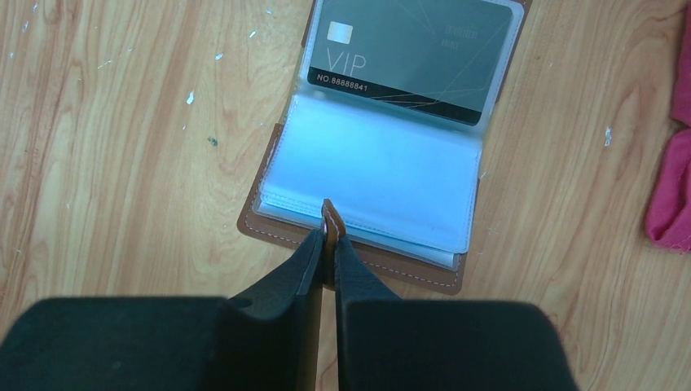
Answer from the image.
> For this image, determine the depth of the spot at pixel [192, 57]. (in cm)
18.2
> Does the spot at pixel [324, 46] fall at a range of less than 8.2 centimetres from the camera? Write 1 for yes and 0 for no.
0
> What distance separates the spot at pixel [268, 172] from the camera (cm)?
15.5
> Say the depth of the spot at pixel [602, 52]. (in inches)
6.9
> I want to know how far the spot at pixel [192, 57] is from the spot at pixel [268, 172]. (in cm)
8.1
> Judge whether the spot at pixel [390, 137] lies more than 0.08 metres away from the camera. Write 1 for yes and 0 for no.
1
